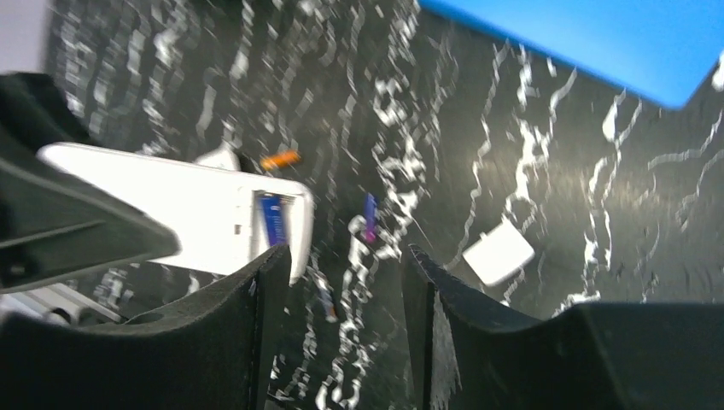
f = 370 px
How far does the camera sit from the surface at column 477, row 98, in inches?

12.7 in

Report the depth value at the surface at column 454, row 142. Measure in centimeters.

32.9 cm

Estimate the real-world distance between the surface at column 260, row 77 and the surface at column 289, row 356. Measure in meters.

0.304 m

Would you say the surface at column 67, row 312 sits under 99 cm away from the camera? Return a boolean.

true

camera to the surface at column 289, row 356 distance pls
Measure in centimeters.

39.2 cm

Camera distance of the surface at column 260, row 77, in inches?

16.0 in

